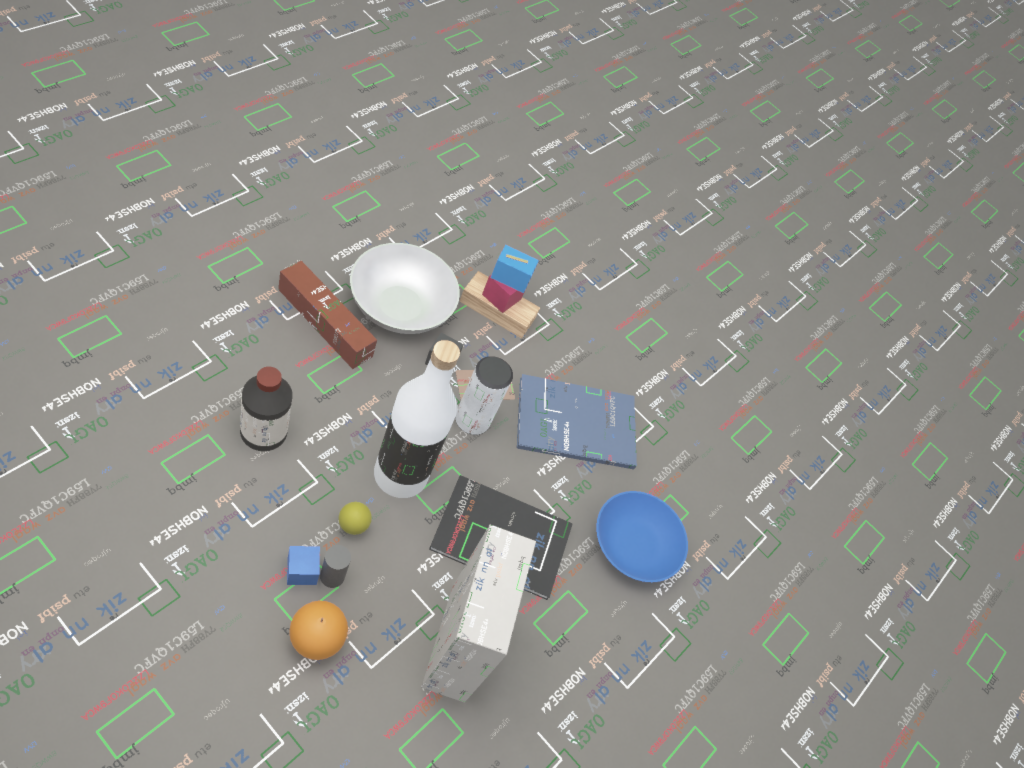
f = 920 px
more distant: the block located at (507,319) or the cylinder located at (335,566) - the block
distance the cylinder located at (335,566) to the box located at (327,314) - 0.39 m
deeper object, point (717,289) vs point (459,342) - point (717,289)
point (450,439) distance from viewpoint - 1.32 m
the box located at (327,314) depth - 1.33 m
